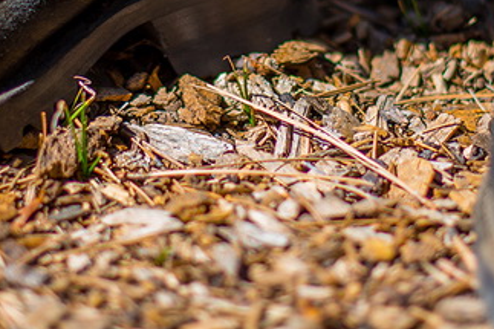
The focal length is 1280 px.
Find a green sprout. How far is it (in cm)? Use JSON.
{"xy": [81, 127], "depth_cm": 56.5}
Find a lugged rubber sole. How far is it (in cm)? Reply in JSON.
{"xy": [35, 89], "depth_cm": 57.5}
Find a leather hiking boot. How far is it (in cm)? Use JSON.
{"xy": [8, 13], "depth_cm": 56.0}
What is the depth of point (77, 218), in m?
0.544
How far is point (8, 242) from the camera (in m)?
0.526
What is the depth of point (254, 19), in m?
0.643
